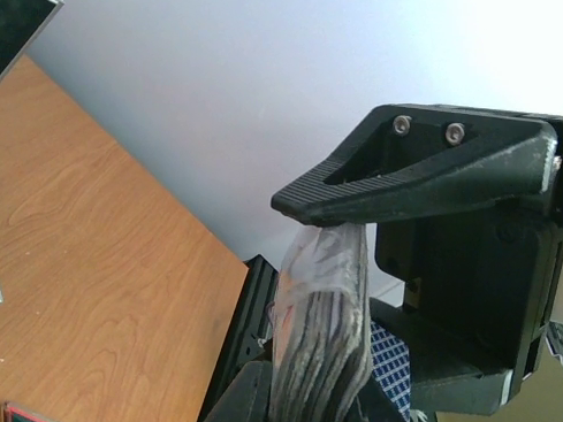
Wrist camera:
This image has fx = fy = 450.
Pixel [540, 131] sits 0.122 m from the camera.
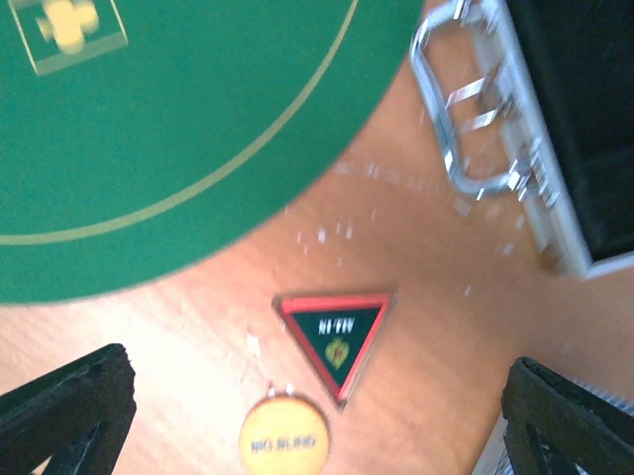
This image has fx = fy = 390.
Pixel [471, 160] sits 0.220 m from the camera.
